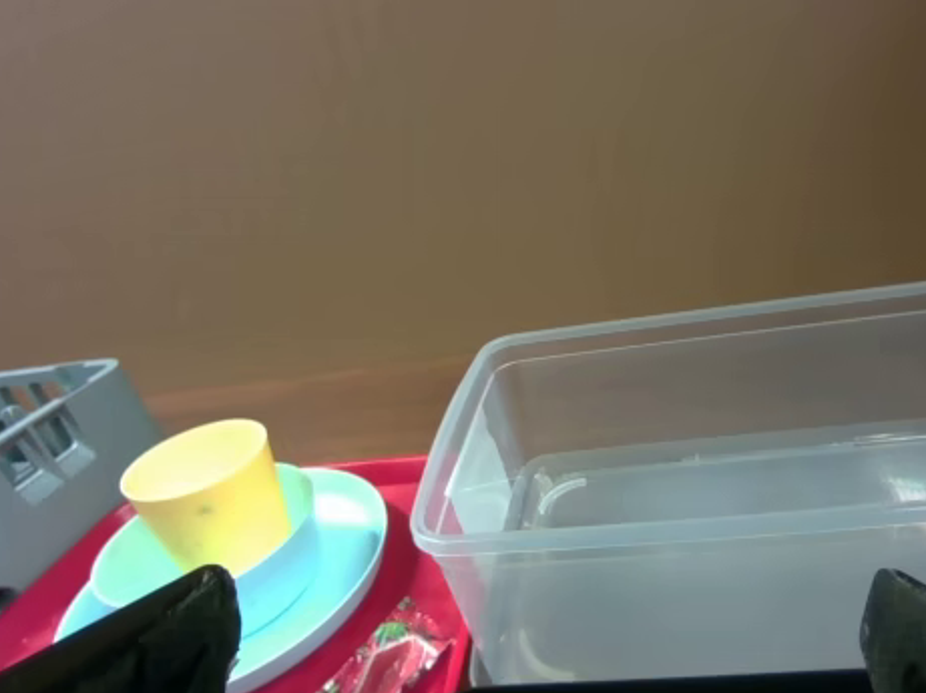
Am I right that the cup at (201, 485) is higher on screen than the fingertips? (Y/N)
Y.
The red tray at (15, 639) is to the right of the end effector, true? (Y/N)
N.
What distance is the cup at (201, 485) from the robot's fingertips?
Estimated at 11.2 inches.
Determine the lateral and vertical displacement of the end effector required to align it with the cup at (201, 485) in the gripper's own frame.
Go 6.8 inches left and 4.6 inches down.
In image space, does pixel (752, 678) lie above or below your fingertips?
Pixel (752, 678) appears below the fingertips in the frame.
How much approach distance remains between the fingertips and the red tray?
Approx. 7.9 inches.
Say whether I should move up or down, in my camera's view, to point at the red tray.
Looks like down.
